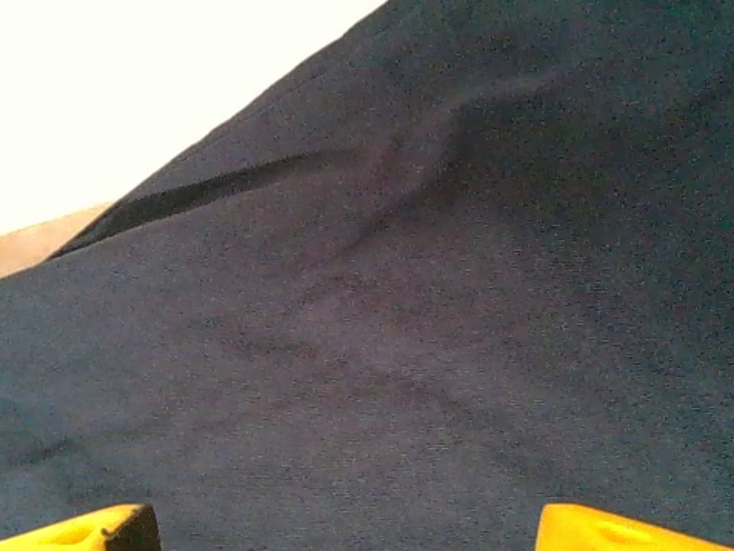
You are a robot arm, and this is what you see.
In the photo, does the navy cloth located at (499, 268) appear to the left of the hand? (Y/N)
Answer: N.
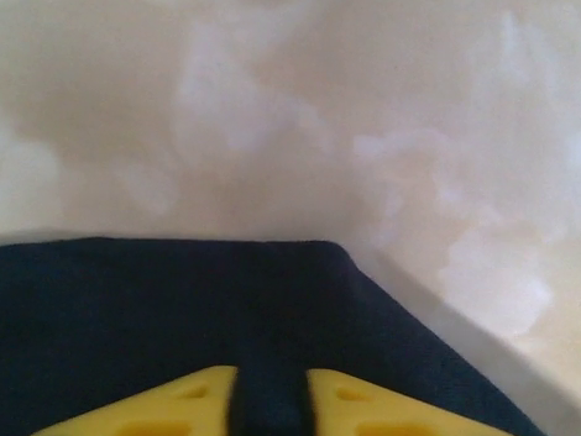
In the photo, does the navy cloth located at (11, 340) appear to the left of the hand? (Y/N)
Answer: Y.
